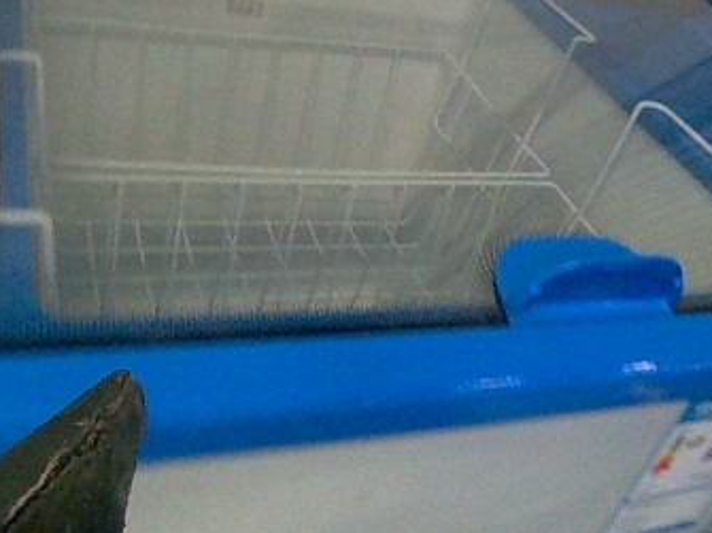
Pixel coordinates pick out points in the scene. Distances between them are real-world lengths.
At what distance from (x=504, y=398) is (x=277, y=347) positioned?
0.08 m

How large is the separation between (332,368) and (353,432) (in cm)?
2.1

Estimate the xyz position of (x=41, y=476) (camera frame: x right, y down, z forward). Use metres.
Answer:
(-0.029, 0.019, 0.081)

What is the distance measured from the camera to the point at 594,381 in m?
0.30

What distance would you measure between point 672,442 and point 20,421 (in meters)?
0.26

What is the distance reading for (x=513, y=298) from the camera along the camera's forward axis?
0.31 m

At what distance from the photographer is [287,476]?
27.3 cm

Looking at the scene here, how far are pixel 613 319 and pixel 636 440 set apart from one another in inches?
2.17

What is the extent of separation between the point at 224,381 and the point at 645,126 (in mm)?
482

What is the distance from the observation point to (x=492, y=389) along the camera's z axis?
0.921 feet

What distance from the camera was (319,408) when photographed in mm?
254

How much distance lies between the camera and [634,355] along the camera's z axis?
312 mm

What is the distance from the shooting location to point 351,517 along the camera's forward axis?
0.30 metres

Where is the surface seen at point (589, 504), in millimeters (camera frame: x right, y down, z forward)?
(100, 102, 362)

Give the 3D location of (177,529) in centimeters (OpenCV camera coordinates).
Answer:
(-5.5, 8.2, 27.1)

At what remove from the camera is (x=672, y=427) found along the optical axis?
345 mm

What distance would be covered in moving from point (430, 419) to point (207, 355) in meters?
0.07

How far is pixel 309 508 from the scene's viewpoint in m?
0.29
